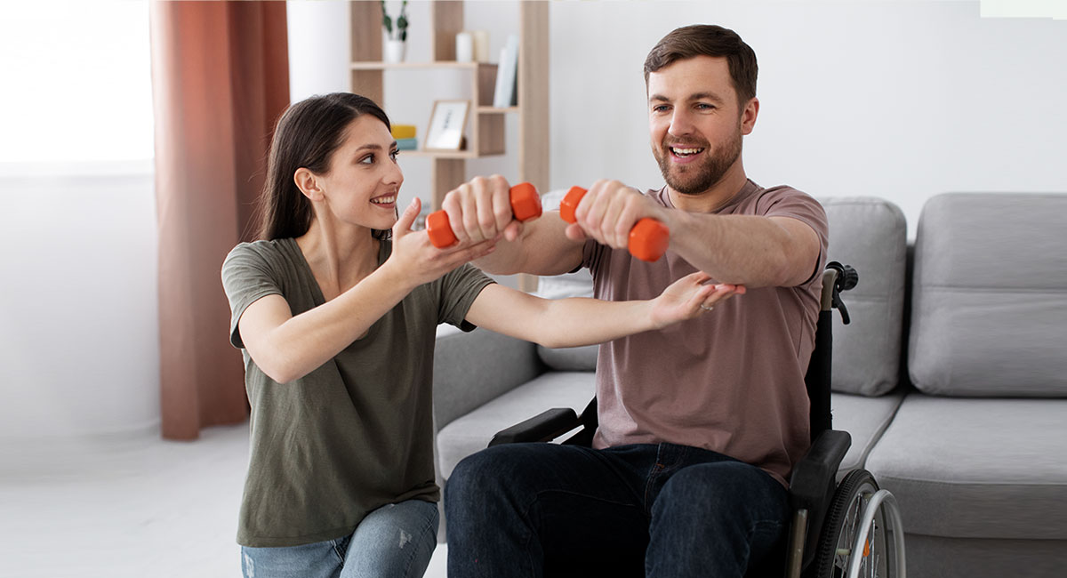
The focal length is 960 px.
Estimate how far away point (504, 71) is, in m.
3.555
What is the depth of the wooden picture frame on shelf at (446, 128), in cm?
373.8
